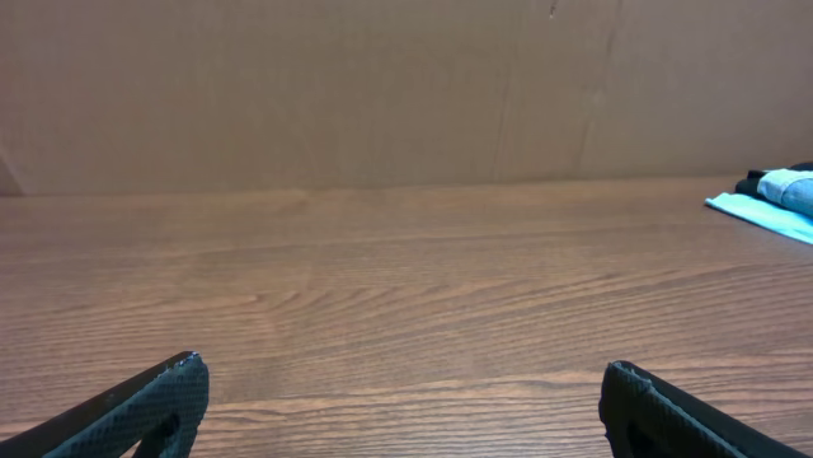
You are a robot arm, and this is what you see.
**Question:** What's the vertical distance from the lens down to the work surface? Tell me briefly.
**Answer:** It's 250 millimeters up.

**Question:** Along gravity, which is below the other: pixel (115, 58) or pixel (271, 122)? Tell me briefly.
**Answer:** Pixel (271, 122) is lower.

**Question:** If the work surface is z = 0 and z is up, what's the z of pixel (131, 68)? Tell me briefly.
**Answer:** It's 171 millimeters up.

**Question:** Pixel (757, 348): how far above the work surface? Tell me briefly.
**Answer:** Its height is 0 millimeters.

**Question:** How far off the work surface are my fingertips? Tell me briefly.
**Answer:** I'd estimate 174 millimeters.

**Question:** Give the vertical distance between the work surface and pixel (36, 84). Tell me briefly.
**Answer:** Its height is 152 millimeters.

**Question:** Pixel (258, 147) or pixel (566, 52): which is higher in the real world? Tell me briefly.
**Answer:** It's pixel (566, 52).

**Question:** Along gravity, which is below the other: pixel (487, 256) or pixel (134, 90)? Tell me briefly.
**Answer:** It's pixel (487, 256).

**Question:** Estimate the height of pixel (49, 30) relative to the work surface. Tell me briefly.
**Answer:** Its height is 211 millimeters.

